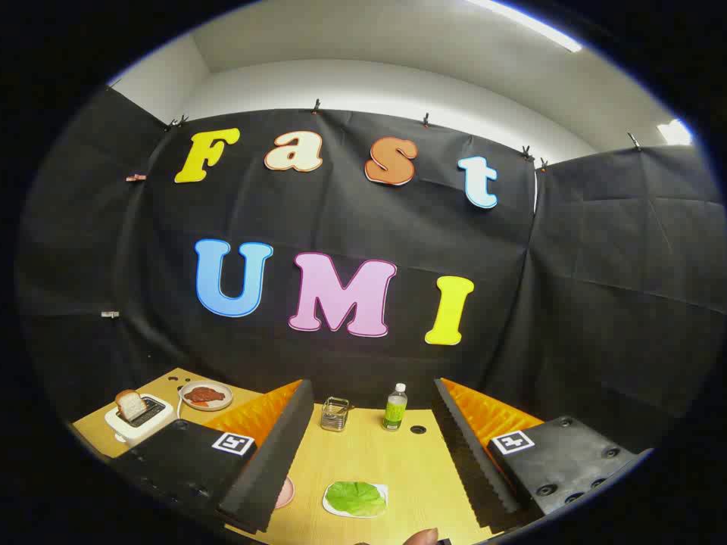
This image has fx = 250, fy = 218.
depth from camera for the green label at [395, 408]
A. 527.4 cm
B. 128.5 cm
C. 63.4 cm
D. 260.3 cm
C
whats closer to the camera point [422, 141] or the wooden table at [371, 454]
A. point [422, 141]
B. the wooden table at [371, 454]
B
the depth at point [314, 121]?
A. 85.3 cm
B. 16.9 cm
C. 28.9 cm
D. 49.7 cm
A
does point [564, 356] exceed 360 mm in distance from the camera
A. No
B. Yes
B
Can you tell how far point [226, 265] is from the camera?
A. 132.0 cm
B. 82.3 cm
B
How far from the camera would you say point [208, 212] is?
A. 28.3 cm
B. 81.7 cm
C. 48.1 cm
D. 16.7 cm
B
